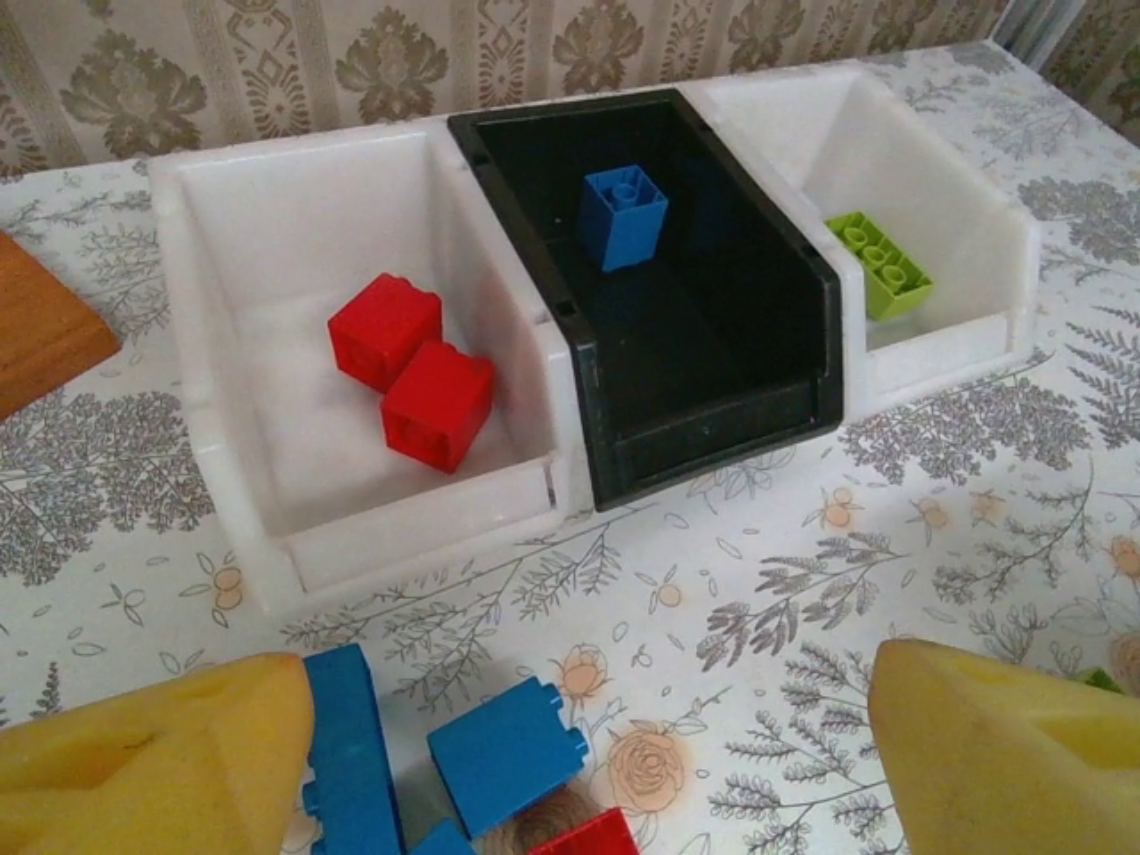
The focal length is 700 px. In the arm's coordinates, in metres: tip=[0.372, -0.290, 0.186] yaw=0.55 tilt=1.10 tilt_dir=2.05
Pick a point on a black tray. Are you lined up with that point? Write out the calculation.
Black tray: at (713, 428)
Spot straight below the gripper: (521, 824)
Gap right in the image ≈ 0.069 m
Gap up in the image ≈ 0.138 m
Image right, in the arm's axes = (cos(yaw), sin(yaw)) = (cos(0.55), sin(0.55)) = (0.853, 0.523)
Image up, in the arm's axes = (-sin(yaw), cos(yaw)) = (-0.523, 0.853)
Move = gap right * image right + gap up * image up = 0.069 * (0.853, 0.523) + 0.138 * (-0.523, 0.853) = (-0.013, 0.154) m
New position = tip + move = (0.372, -0.290) + (-0.013, 0.154) = (0.359, -0.136) m
Length of the move = sqrt((-0.013)^2 + 0.154^2) = 0.155 m
Lined up (within 0.02 m)? 0.155 >= 0.02, so no
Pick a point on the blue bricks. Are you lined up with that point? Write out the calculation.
Blue bricks: at (508, 749)
Spot straight below the gripper: (521, 824)
Gap right in the image ≈ -0.005 m
Gap up in the image ≈ 0.020 m
Image right, in the arm's axes = (cos(yaw), sin(yaw)) = (cos(0.55), sin(0.55)) = (0.853, 0.523)
Image up, in the arm's axes = (-sin(yaw), cos(yaw)) = (-0.523, 0.853)
Move = gap right * image right + gap up * image up = -0.005 * (0.853, 0.523) + 0.020 * (-0.523, 0.853) = (-0.015, 0.014) m
New position = tip + move = (0.372, -0.290) + (-0.015, 0.014) = (0.357, -0.276) m
Length of the move = sqrt((-0.015)^2 + 0.014^2) = 0.021 m
Lined up (within 0.02 m)? 0.021 >= 0.02, so no
